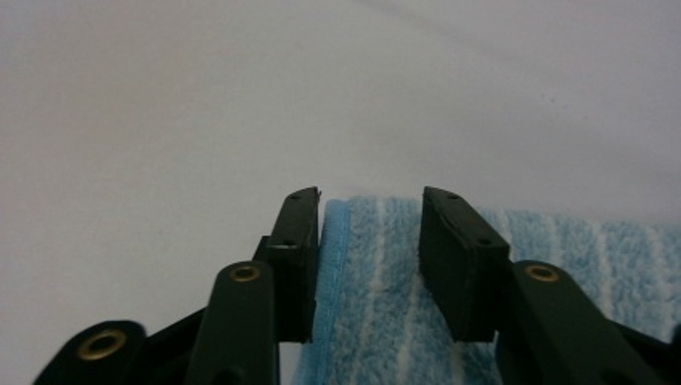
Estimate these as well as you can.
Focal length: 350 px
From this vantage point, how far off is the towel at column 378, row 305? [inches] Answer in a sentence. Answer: In this image, the depth of the towel at column 378, row 305 is roughly 4.3 in.
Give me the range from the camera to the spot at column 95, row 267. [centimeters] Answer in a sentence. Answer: The depth of the spot at column 95, row 267 is 13.5 cm.
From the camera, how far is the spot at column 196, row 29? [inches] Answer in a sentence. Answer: Seen from the camera, the spot at column 196, row 29 lies at a depth of 7.9 in.
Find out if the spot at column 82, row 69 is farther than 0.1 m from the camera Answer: yep
